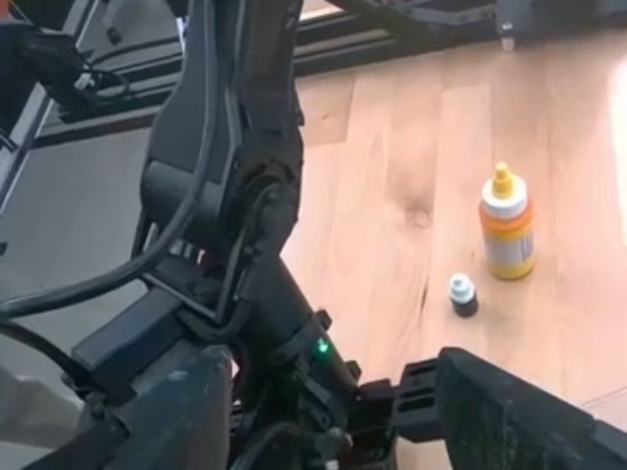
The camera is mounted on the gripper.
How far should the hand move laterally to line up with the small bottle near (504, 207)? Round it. 14 cm right
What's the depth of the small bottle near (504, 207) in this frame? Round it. 36 cm
